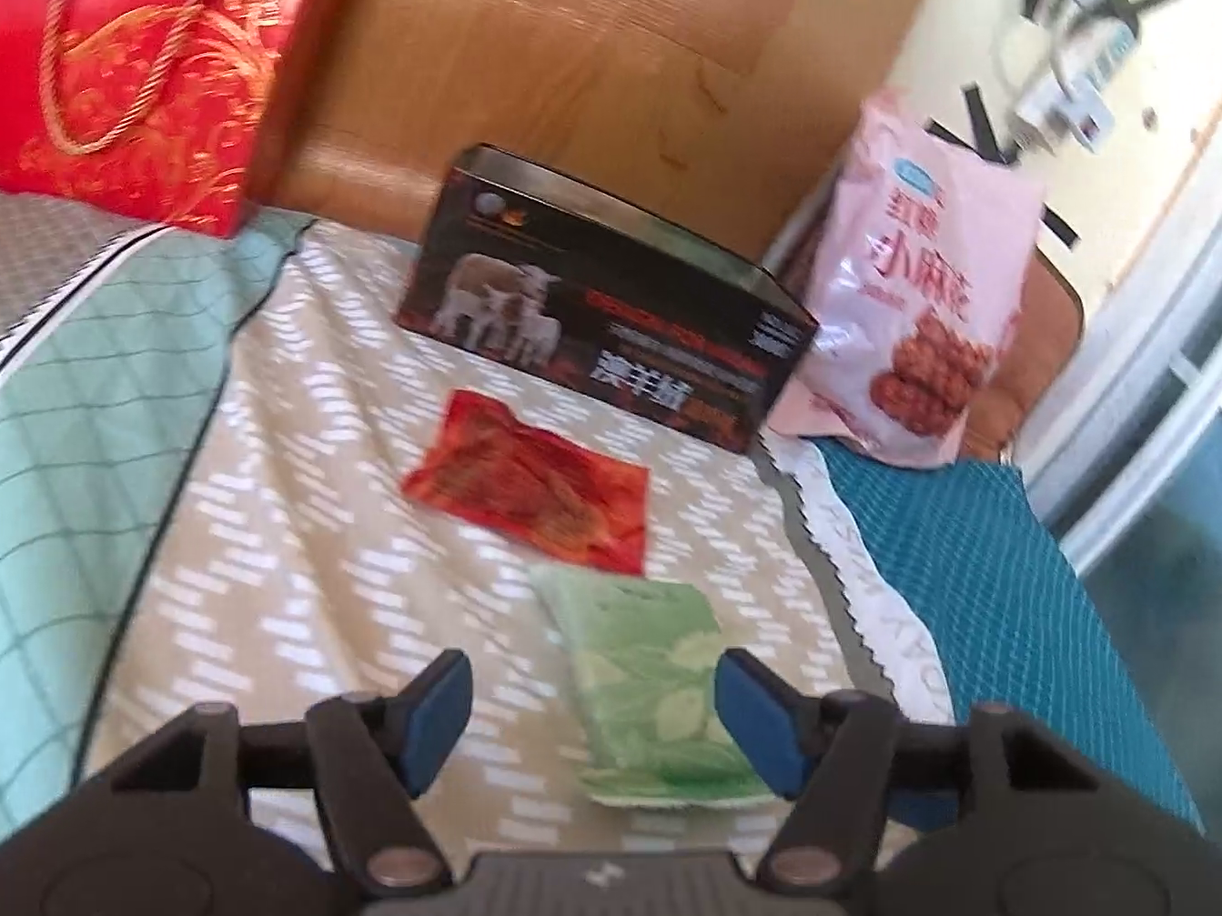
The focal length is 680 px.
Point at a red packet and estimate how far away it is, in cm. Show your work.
Position in the image: (523, 482)
Edges: (435, 442), (645, 527)
Apparent span = √((645 − 435)² + (527 − 442)²) = 227 px
Real span ≈ 8.8 cm
Distance = focal length × real span / apparent span = 680 × 8.8 / 227 = 26.4 cm
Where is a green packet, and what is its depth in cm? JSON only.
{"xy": [644, 646], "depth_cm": 19.2}
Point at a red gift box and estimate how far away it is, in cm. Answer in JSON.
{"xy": [124, 92], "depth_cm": 23.3}
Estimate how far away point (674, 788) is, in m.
0.165
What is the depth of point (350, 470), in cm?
21.4
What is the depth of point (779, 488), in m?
0.341
